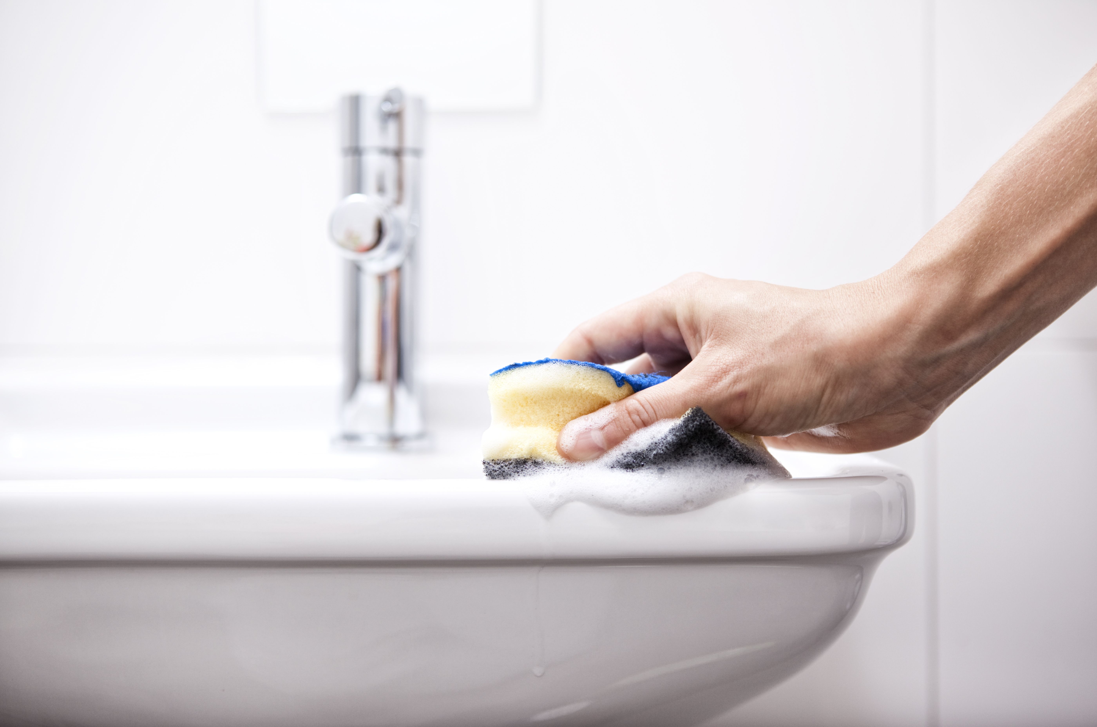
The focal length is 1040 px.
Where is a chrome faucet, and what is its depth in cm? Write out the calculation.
Pixel: (380, 270)
Opposite edges: (380, 444), (383, 95)
Size in pixels = sqrt((383 - 380)^2 + (444 - 95)^2) = 349 px
True size ≈ 15.5 cm
Depth = focal length * true size / size in pixels = 1040 * 15.5 / 349 = 46.2 cm
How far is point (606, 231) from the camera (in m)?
0.533
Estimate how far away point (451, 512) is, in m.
0.266
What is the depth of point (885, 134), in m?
0.523
